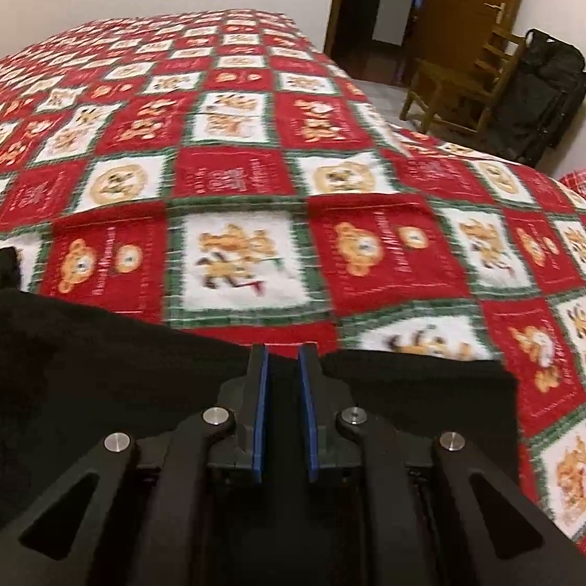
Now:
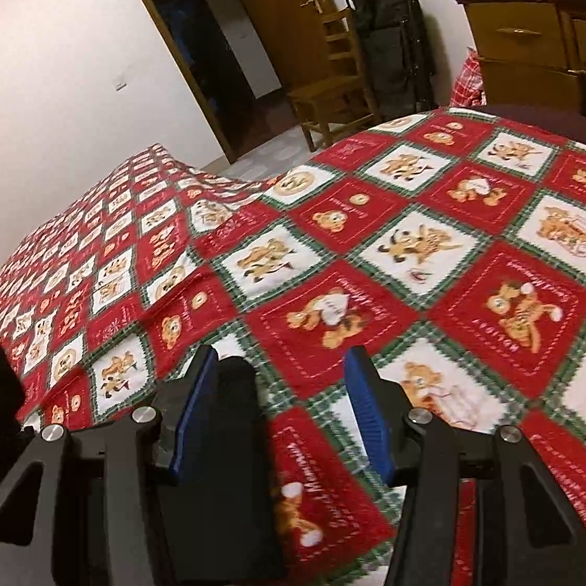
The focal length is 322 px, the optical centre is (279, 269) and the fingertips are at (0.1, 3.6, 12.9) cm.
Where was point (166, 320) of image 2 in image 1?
[346, 227]
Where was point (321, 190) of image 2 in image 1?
[524, 208]
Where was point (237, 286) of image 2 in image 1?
[465, 256]
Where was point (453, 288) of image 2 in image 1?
out of view
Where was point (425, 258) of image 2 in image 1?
out of view
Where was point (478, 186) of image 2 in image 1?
out of view
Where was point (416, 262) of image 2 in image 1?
out of view
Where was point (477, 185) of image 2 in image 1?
out of view
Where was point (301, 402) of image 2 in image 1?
[526, 441]
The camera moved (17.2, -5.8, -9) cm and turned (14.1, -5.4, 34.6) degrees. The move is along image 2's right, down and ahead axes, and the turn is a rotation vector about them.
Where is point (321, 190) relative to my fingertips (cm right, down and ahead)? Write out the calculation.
In image 1: (524, 208)
Lens distortion: too large to triangulate
Depth ≈ 35.7 cm
Right of the camera ≈ 4.9 cm
Down from the camera ≈ -9.0 cm
From the fingertips = (right, down, depth) − fingertips = (4.9, -9.0, 35.7) − (0.1, 3.6, 12.9) = (4.8, -12.6, 22.8) cm
Between the fingers? no
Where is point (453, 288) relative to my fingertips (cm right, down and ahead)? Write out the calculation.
In image 1: out of view, so can't triangulate
Depth ≈ 20.0 cm
Right of the camera ≈ 12.1 cm
Down from the camera ≈ 1.3 cm
From the fingertips = (right, down, depth) − fingertips = (12.1, 1.3, 20.0) − (0.1, 3.6, 12.9) = (12.0, -2.3, 7.1) cm
Between the fingers? no
